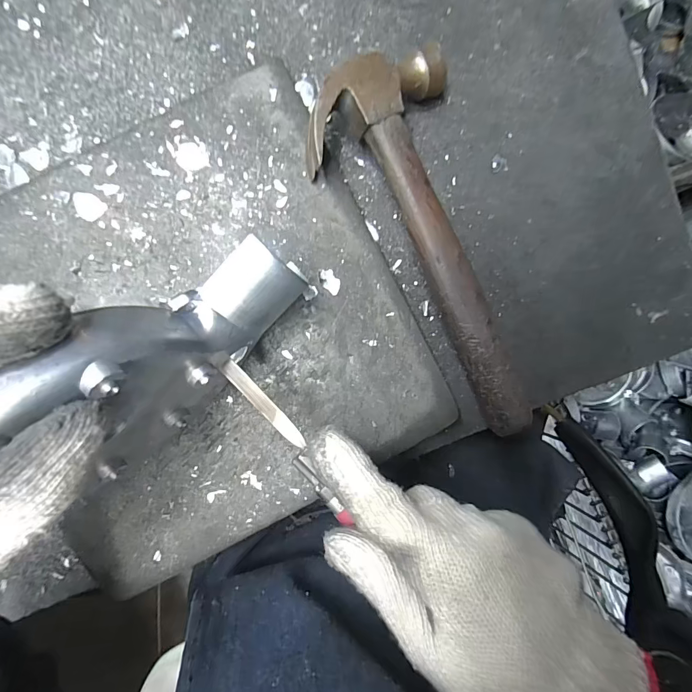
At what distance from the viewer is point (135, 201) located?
27.2 centimetres

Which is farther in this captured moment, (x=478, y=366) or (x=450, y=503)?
(x=478, y=366)

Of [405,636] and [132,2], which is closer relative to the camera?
[405,636]

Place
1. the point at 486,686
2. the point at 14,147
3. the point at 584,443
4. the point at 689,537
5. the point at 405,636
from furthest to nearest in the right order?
the point at 689,537 → the point at 584,443 → the point at 14,147 → the point at 405,636 → the point at 486,686

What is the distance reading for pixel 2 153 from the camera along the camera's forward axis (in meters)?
0.297

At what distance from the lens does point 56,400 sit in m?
0.139

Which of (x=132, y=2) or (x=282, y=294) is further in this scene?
(x=132, y=2)

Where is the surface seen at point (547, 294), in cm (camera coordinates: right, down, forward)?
(16.7, -4.2, 31.7)

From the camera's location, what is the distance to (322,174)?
27.7 cm

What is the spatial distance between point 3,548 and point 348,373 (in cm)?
20.0

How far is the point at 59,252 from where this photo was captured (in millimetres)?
270

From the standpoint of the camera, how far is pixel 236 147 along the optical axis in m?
0.272

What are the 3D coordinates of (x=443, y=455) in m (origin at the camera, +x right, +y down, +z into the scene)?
(0.095, 0.107, 0.375)

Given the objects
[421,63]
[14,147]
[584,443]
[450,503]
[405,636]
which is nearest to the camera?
[405,636]

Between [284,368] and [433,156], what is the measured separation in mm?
207

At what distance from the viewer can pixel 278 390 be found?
11.10 inches

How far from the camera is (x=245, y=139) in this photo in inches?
10.71

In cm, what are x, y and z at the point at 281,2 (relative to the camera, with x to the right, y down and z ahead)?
(-5.0, -26.6, 29.7)

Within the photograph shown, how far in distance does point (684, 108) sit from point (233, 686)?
1.217 metres

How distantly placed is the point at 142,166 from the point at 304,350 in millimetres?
173

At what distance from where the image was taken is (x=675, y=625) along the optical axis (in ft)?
0.723

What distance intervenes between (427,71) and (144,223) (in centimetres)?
22.8

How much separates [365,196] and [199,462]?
0.791 feet
